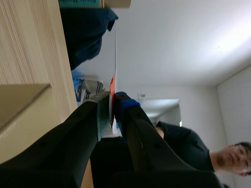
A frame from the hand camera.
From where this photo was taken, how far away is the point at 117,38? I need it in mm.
Roughly 1382 mm.

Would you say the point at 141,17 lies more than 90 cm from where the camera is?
Yes.

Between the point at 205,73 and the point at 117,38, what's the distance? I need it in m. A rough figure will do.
Roughly 1.31 m.

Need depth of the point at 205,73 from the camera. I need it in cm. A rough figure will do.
Roughly 203 cm.

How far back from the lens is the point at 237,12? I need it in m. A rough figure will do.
Roughly 1.10 m.

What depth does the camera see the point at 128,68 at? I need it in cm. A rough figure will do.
Roughly 190 cm.

